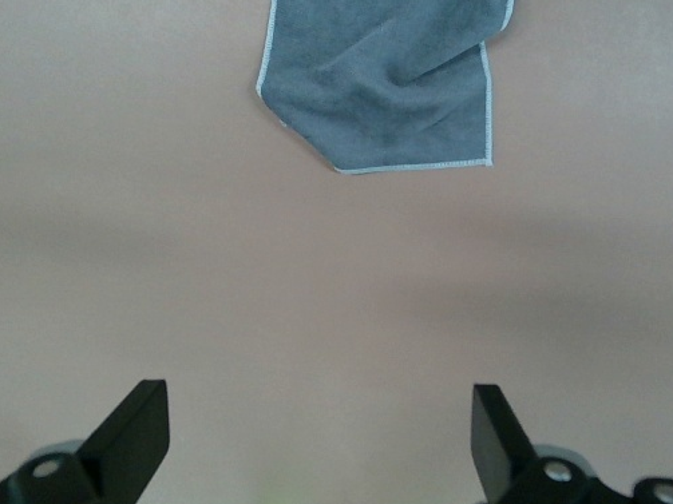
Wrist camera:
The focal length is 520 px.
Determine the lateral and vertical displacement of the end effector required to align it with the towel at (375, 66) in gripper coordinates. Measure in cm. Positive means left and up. (-3.0, 15.7)
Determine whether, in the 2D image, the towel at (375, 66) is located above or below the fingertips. above
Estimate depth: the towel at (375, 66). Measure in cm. 51.9
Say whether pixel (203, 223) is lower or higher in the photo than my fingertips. higher
